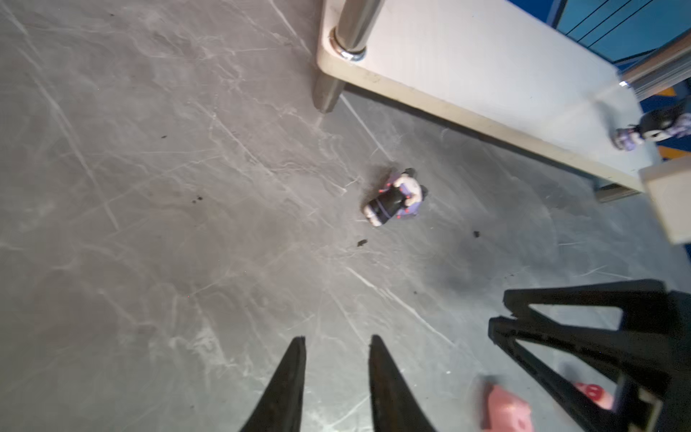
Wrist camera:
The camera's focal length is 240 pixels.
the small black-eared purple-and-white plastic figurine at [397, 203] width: 53 mm.
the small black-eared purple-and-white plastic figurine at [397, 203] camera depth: 212 mm.
